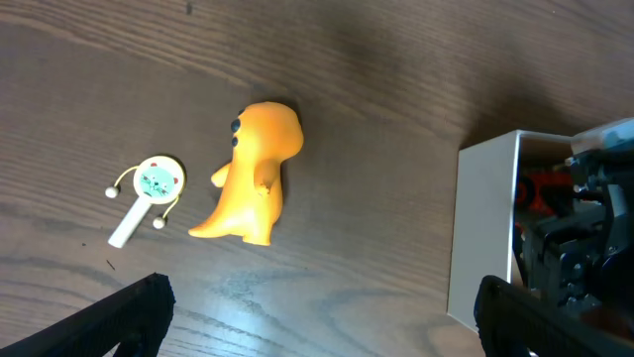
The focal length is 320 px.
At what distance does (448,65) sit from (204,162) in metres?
0.306

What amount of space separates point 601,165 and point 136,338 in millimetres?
253

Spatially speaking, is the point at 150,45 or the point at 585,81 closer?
the point at 150,45

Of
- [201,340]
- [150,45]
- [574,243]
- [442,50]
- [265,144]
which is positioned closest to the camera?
[574,243]

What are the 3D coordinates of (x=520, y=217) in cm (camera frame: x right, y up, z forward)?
(16.4, -3.2, 26.1)

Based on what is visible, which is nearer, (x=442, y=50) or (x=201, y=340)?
(x=201, y=340)

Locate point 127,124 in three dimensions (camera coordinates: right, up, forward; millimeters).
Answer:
(-208, 59, 344)

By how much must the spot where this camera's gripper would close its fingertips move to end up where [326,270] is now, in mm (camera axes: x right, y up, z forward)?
(8, -65, 254)

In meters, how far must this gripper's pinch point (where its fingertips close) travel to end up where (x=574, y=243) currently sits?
0.206

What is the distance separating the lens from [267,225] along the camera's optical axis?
0.973 ft

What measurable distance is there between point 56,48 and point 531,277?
1.671 feet

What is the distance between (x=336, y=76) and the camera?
371mm

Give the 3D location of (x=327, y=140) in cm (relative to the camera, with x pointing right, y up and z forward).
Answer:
(0.8, 4.3, 36.3)

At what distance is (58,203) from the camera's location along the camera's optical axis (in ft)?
1.084

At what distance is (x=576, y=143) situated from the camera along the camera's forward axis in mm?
212

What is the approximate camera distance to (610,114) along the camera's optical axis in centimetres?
39.9

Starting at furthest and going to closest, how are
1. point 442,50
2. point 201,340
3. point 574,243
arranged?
point 442,50
point 201,340
point 574,243

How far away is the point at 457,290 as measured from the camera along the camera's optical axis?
341 mm

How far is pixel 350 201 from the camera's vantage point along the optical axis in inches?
14.12

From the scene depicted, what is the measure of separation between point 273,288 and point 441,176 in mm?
226

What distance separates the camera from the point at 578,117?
395 millimetres

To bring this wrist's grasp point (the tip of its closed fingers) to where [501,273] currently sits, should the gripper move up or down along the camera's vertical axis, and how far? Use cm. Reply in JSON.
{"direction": "down", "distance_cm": 4.6}

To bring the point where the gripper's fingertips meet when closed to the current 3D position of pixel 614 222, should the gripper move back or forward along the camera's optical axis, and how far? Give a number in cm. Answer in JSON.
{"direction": "forward", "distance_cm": 10.6}

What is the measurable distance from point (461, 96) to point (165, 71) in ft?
1.119

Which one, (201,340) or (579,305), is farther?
(201,340)

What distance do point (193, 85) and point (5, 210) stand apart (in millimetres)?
228

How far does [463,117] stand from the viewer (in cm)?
38.1
